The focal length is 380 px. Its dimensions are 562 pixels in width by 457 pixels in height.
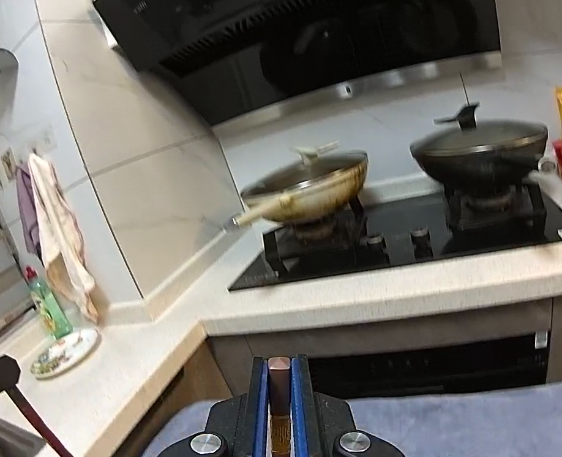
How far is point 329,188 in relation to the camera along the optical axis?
79.9cm

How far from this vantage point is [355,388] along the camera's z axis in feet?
2.309

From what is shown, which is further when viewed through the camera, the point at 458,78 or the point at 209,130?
the point at 209,130

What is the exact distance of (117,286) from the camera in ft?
2.682

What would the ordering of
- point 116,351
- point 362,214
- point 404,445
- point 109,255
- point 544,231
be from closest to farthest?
point 404,445, point 544,231, point 116,351, point 109,255, point 362,214

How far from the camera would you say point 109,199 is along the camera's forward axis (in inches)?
30.61

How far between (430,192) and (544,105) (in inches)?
17.91

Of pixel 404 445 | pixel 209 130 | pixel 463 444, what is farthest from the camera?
pixel 209 130

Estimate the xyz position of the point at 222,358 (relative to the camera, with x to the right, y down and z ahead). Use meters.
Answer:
(-0.128, 0.281, 0.787)

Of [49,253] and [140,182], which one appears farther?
[140,182]

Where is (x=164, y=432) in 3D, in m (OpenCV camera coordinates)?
(-0.186, 0.318, 0.519)

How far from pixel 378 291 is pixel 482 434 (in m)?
0.319

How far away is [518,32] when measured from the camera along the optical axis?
81.9 cm

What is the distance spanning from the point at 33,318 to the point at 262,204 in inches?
30.76

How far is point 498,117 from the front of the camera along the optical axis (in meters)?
0.935

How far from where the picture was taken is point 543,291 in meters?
0.497

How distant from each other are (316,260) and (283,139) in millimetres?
499

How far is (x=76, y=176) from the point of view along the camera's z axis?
2.442ft

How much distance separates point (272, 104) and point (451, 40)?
0.538 m

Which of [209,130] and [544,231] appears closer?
[544,231]

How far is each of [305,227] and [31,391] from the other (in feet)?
2.515

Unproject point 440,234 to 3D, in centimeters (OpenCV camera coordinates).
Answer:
(33.3, 0.7, 74.8)

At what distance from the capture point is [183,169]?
3.429 feet
